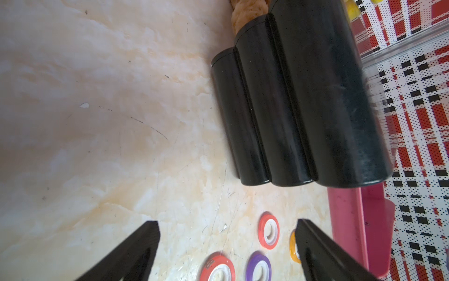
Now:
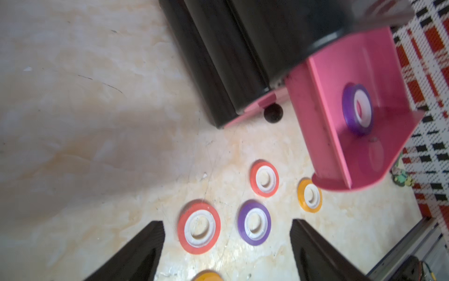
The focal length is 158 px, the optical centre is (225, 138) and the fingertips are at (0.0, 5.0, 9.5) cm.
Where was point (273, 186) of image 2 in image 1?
[275, 238]
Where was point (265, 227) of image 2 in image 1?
[267, 278]
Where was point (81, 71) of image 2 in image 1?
[134, 113]
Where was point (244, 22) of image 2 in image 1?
[309, 135]
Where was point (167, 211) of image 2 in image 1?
[192, 264]
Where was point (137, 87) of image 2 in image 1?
[180, 134]
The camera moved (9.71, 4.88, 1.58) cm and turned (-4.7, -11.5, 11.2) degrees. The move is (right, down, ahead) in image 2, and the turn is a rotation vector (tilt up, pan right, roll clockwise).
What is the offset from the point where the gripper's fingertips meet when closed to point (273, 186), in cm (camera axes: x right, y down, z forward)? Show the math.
Match in image 1: (275, 238)
Lens distortion: small
Corrected for the turn = (275, 238) rotated by (4.7, 11.5, -11.2) degrees = (328, 214)
Disparity in x = 328 − 273 = 55 px
Pixels from centre = 328 − 225 = 103 px
Depth = (focal length × move right − pixels from centre × move ahead) ÷ disparity = (158 × 9.71 − 103 × 1.58) ÷ 55 = (1534.18 − 162.74) ÷ 55 = 1371.44 ÷ 55 = 24.9 cm
Right of the camera ≈ 7.6 cm
Down from the camera ≈ 7.0 cm
Offset = (right, down, depth) − fingertips = (7.6, 7.0, 24.9) − (0.0, 5.0, 9.5) = (7.6, 2.0, 15.4) cm
Would the fingertips close on that exact spot? no
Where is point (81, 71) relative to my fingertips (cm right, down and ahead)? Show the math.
Match in image 1: (134, 113)
Lens distortion: small
Corrected for the turn = (134, 113) rotated by (4.7, 11.5, -11.2) degrees = (167, 116)
Disparity in x = 167 − 81 = 86 px
Pixels from centre = 167 − 225 = -58 px
Depth = (focal length × move right − pixels from centre × move ahead) ÷ disparity = (158 × 9.71 − (-58) × 1.58) ÷ 86 = (1534.18 − (-91.64)) ÷ 86 = 1625.82 ÷ 86 = 18.9 cm
Right of the camera ≈ -17.4 cm
Down from the camera ≈ -7.6 cm
Offset = (right, down, depth) − fingertips = (-17.4, -7.6, 18.9) − (0.0, 5.0, 9.5) = (-17.4, -12.6, 9.4) cm
Would the fingertips close on that exact spot? no
